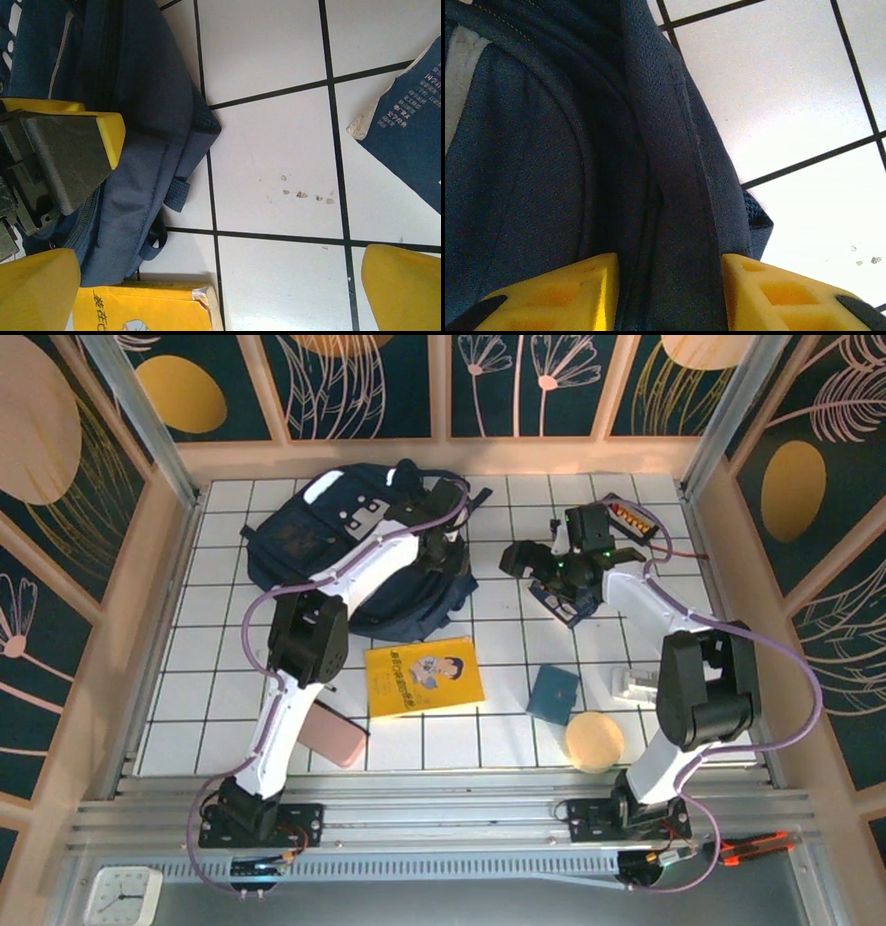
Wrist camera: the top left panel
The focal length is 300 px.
If I'm looking through this camera, how far away is the yellow book located at column 144, row 310 in cm?
roughly 27.3 centimeters
side-to-side offset of the navy backpack located at column 144, row 96 from fingertips
Measure in cm.
left by 5.3 centimeters
fingertips to the navy book located at column 417, row 132, full move in tool frame pls
Measure in cm.
right by 10.0 centimeters; up by 1.5 centimeters; forward by 6.9 centimeters
How far is the navy backpack located at column 144, row 96 beyond where the jaws currently end, along the gripper axis in cm?
roughly 14.8 centimeters
If I want the fingers aimed exactly at the yellow book located at column 144, row 310, how do I shift them without going forward in cm?
left by 6.5 centimeters; down by 17.9 centimeters
